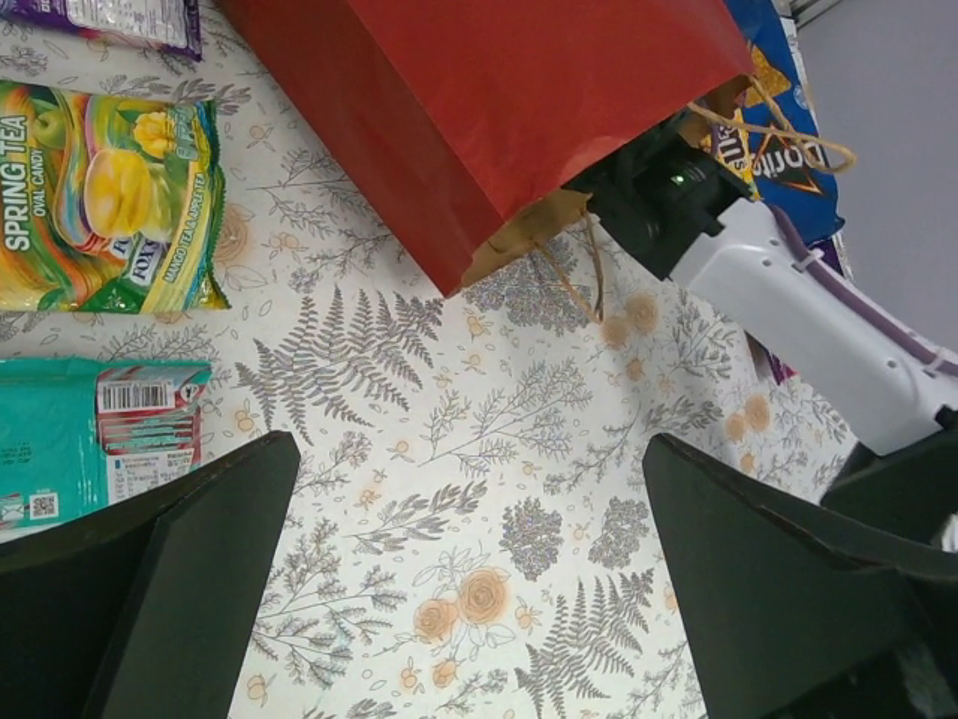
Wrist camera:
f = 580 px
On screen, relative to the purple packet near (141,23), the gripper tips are lower.
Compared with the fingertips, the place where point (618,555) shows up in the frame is lower.
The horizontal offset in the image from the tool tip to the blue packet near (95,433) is 20.0 cm left.
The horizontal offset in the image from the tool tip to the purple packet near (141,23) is 19.8 cm left.
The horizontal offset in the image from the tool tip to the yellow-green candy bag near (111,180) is 20.0 cm left.
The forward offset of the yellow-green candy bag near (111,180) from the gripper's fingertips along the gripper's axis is 20.2 cm.
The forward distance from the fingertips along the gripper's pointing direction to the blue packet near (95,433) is 8.7 cm.
